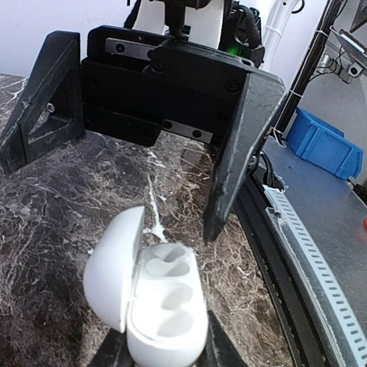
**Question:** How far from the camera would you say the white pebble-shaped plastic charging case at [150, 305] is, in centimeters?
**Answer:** I'd estimate 7.0 centimeters.

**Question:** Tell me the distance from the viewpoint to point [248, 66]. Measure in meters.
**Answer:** Point [248, 66] sits about 0.127 meters away.

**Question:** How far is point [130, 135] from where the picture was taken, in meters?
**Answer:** Looks like 0.160 meters.

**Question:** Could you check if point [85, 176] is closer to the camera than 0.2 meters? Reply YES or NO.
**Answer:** NO

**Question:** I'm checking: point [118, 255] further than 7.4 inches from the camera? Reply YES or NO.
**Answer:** NO

